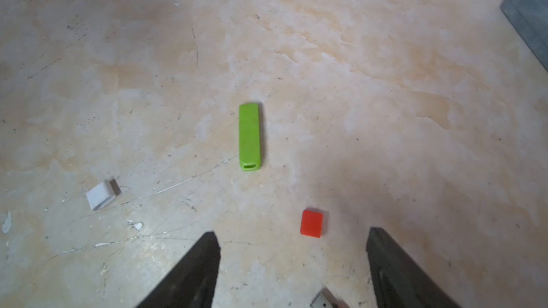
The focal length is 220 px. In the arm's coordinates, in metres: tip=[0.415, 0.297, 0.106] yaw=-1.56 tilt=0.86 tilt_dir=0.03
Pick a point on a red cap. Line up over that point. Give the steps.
Red cap: at (312, 223)
Spot straight below the gripper: (295, 235)
Gap right in the picture ~ 0.014 m
Gap up in the picture ~ 0.008 m
Picture right, in the arm's axes = (cos(yaw), sin(yaw)) = (cos(-1.56), sin(-1.56)) = (0.011, -1.000)
Picture up, in the arm's axes = (-sin(yaw), cos(yaw)) = (1.000, 0.011)
Move = gap right * picture right + gap up * picture up = 0.014 * (0.011, -1.000) + 0.008 * (1.000, 0.011) = (0.008, -0.014) m
Target = tip + move = (0.415, 0.297) + (0.008, -0.014) = (0.423, 0.283) m
Length of the move = sqrt(0.008**2 + (-0.014)**2) = 0.016 m
Lined up before moving (within 0.02 m)? 0.016 < 0.02, so yes
